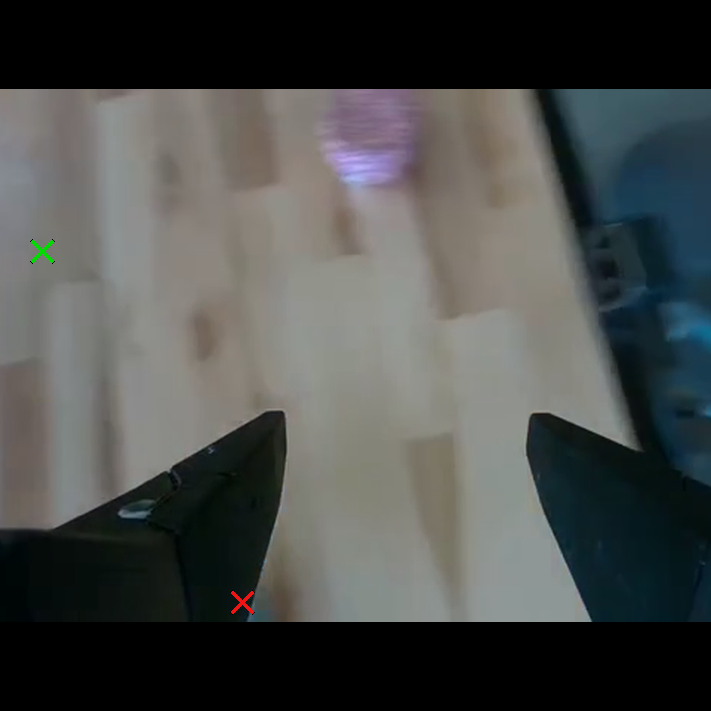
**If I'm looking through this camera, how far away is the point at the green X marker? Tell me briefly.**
0.367 m from the camera.

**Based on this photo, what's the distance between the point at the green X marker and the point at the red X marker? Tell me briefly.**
About 0.379 m apart.

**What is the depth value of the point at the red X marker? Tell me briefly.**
Its depth is about 0.082 m.

